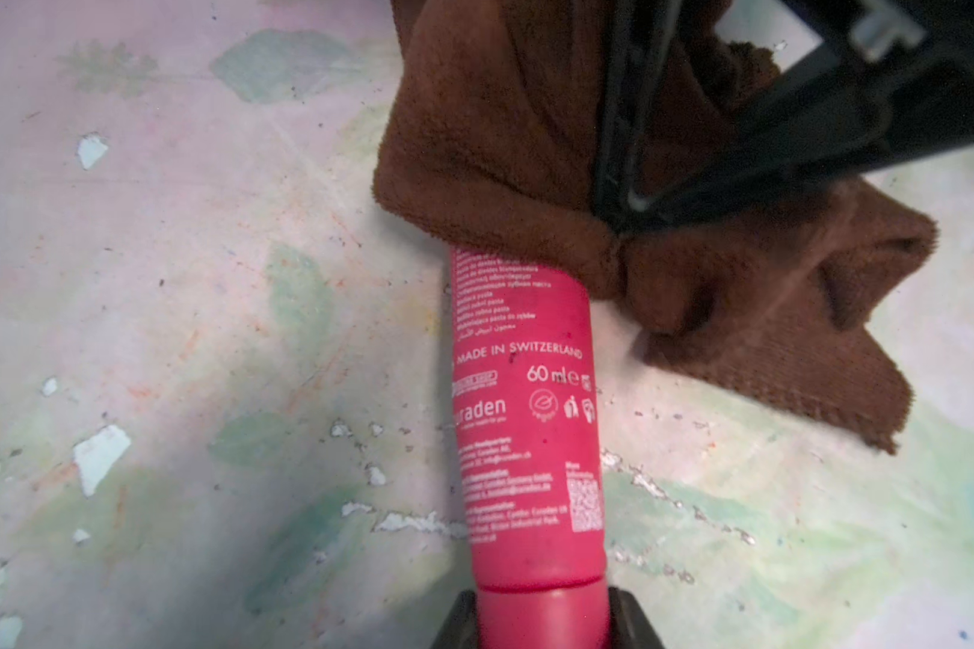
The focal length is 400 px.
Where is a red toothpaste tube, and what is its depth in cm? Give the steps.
Position in the image: (523, 339)
Edges: (463, 480), (599, 470)
Size in the image = sqrt((599 - 463)^2 + (480 - 470)^2) = 136 px
Real size: about 2.9 cm
Depth = focal length * real size / size in the image = 400 * 2.9 / 136 = 8.5 cm
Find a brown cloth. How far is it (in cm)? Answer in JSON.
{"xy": [755, 292], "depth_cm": 9.0}
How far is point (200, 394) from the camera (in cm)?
10.9
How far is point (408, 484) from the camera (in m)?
0.103
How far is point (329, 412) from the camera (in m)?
0.108
